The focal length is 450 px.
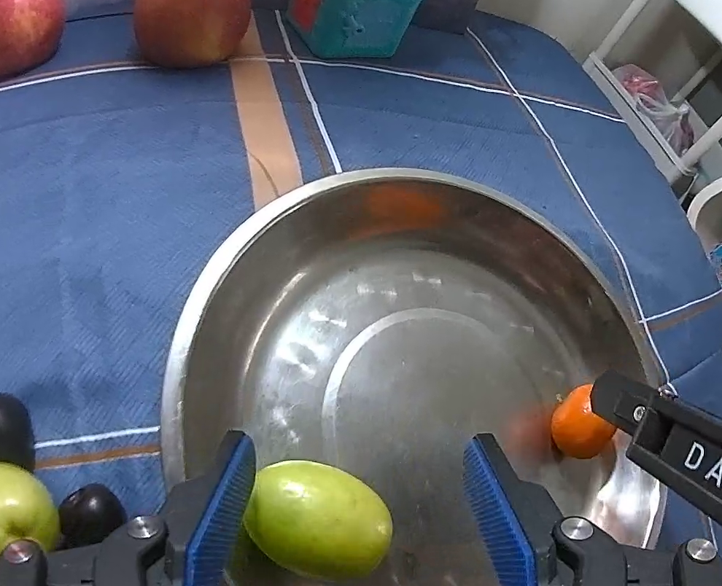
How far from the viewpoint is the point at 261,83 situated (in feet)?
0.822

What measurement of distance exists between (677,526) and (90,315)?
1.112ft

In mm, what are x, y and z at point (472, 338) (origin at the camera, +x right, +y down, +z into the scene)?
(55, 22, 215)

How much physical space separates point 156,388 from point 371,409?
8.8cm

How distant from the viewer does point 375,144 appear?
25.2 centimetres

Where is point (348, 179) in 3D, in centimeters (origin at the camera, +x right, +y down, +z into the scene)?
(-0.5, -5.0, 19.2)

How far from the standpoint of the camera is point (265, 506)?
4.87 inches

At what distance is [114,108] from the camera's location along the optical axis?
0.210 metres

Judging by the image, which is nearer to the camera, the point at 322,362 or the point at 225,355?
the point at 225,355

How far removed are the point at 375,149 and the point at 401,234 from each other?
0.208ft

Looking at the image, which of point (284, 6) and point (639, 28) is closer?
point (284, 6)

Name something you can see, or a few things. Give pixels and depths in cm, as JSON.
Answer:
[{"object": "green apple", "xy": [1, 508], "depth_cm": 8.5}, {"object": "teal box", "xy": [357, 2], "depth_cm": 25.2}, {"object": "steel bowl", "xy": [492, 217], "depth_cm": 22.3}, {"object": "small orange", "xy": [581, 420], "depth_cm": 18.1}, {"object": "back stand red apples", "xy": [190, 9], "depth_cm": 20.6}, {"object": "green fruit", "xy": [319, 520], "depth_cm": 12.2}]

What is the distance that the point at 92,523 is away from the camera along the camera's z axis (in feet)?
0.369

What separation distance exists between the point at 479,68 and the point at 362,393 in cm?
31.3

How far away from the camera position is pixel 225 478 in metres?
0.092

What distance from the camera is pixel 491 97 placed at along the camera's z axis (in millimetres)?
332

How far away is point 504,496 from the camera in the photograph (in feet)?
0.279

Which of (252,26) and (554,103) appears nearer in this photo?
(252,26)
